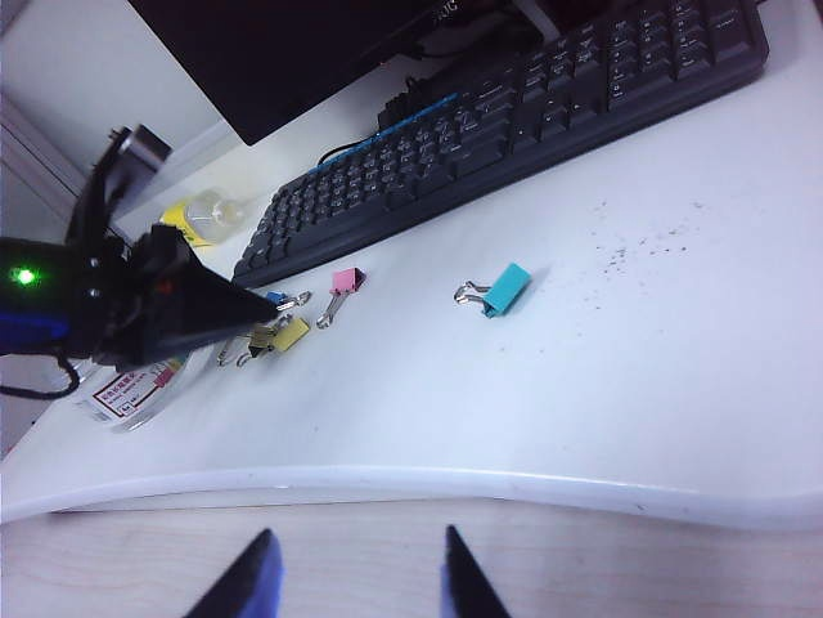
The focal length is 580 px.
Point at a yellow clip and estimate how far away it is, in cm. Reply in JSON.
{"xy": [296, 328], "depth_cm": 40.9}
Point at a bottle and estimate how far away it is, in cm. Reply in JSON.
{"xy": [207, 218], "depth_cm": 71.3}
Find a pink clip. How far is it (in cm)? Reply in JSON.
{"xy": [347, 280], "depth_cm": 40.9}
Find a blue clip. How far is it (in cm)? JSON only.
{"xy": [498, 296], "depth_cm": 28.3}
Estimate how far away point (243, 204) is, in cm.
81.1
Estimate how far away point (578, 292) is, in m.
0.268
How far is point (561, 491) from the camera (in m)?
0.204
